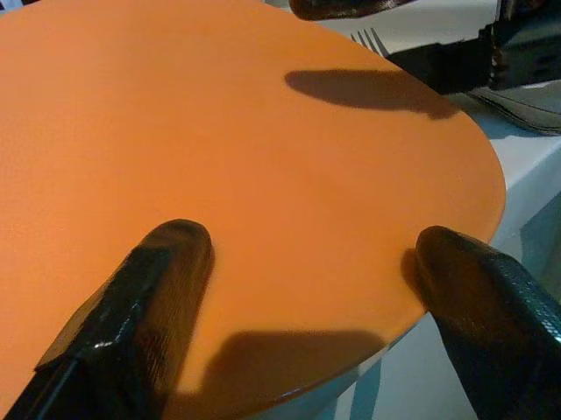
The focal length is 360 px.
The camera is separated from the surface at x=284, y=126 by 145 millimetres.
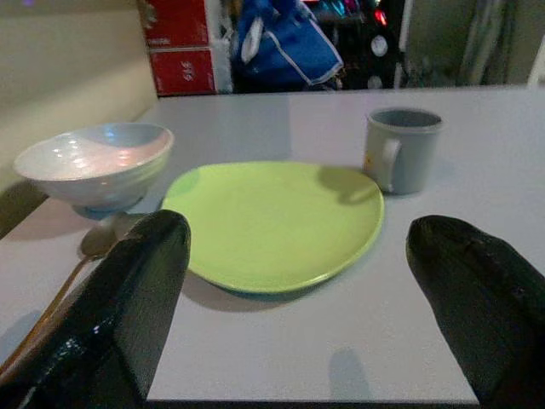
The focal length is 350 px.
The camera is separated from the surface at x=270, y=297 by 267 millimetres.
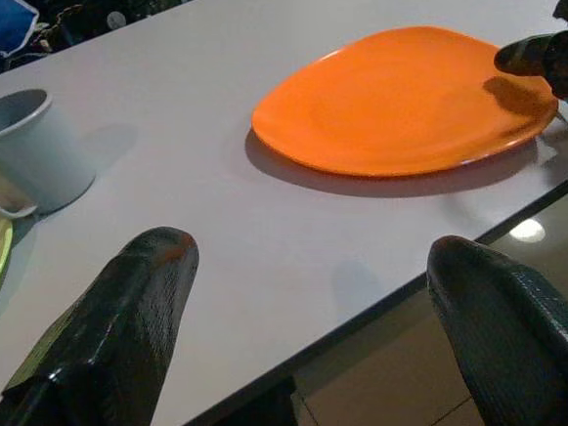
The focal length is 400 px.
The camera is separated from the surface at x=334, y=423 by 828 millimetres.
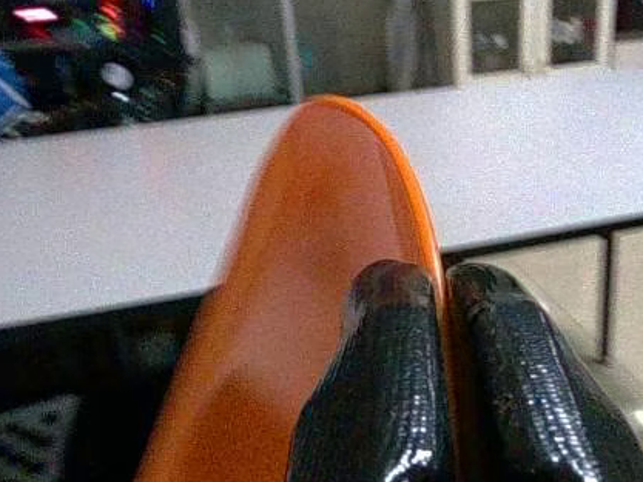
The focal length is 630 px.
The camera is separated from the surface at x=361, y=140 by 155 millimetres.
